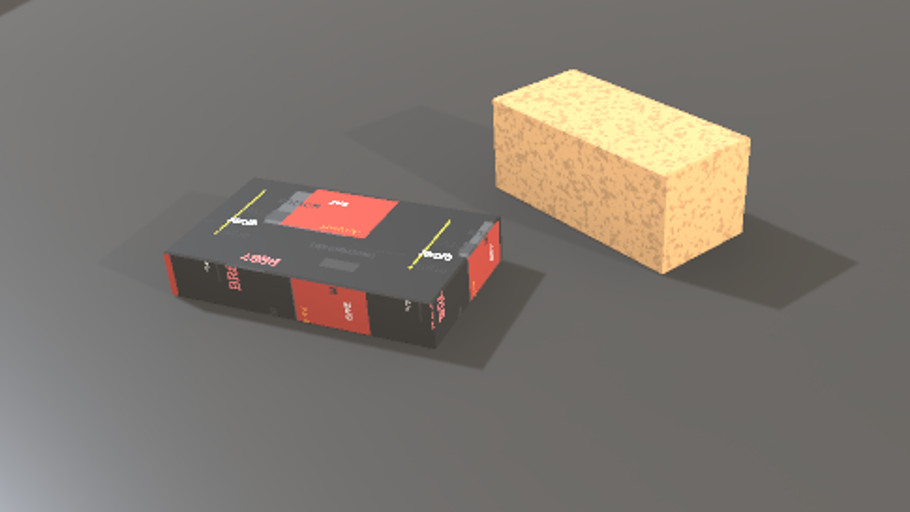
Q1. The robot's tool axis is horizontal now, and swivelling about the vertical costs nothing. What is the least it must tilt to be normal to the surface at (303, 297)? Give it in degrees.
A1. 0

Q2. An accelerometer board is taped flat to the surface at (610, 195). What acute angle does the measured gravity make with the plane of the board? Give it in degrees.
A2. 0

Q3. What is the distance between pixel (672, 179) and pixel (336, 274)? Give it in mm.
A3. 128

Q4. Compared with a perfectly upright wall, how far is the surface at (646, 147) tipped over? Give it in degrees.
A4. 90

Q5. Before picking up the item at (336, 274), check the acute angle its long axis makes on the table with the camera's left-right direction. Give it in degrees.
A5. 23

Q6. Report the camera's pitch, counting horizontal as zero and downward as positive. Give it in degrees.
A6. 31

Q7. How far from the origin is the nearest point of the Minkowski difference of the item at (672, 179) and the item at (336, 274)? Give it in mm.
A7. 37

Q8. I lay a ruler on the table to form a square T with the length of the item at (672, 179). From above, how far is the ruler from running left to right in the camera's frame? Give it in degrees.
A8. 36

